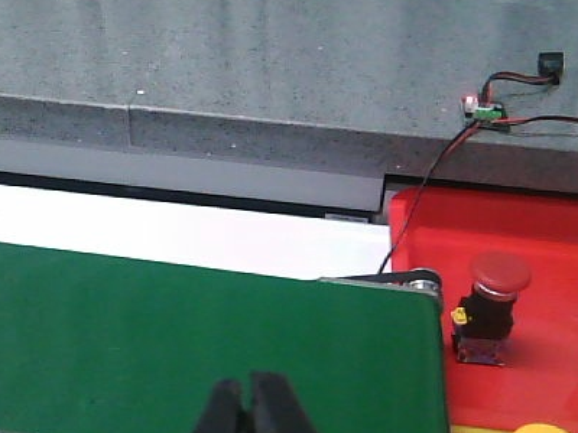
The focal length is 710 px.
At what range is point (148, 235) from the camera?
60.3 cm

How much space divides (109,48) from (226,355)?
399mm

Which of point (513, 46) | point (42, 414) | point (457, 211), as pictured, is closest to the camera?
point (42, 414)

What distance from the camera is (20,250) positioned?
462 mm

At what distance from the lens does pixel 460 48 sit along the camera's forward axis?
28.56 inches

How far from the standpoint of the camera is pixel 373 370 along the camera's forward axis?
1.308 ft

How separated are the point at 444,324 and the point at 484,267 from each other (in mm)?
78

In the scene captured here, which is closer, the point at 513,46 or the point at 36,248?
the point at 36,248

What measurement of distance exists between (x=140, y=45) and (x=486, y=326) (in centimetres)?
42.1

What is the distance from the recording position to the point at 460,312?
489 millimetres

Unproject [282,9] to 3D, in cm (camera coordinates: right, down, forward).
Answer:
(-0.8, -22.8, 79.3)

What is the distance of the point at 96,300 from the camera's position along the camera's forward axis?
0.428 meters

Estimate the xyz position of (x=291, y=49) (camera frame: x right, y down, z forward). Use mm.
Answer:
(2, -163, 704)

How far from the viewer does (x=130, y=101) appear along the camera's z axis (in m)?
0.599

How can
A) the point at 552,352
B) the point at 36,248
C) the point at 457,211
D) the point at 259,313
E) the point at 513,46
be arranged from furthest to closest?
the point at 513,46 → the point at 457,211 → the point at 552,352 → the point at 36,248 → the point at 259,313

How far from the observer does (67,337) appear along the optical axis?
0.403 metres

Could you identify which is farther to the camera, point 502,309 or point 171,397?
point 502,309

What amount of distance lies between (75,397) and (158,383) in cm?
4.4

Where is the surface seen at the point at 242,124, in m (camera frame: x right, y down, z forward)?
(-0.039, -0.076, 0.587)

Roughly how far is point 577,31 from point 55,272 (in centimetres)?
60.4

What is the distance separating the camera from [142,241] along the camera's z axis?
0.597 meters
